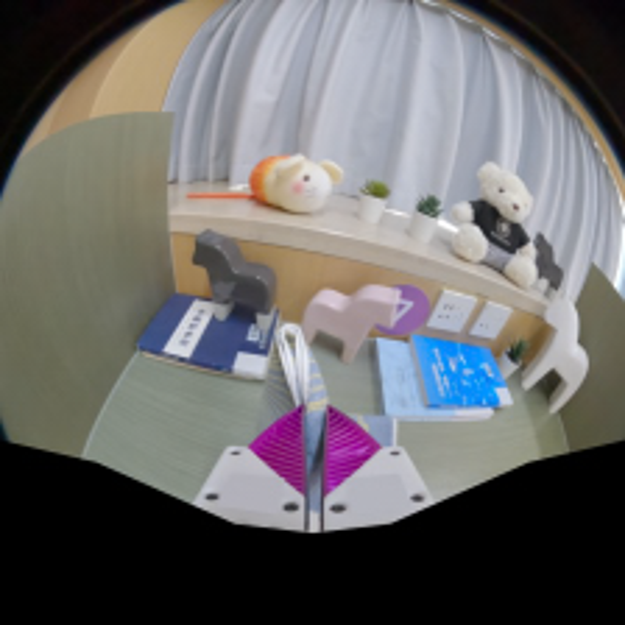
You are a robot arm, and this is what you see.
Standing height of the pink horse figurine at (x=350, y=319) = 15 centimeters.
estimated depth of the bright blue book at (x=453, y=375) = 40 centimeters.
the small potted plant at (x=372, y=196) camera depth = 46 centimeters.
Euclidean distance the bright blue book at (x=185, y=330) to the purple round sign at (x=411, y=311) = 41 centimeters.
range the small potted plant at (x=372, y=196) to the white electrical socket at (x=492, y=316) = 36 centimeters.
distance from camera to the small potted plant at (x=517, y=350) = 41 centimeters.
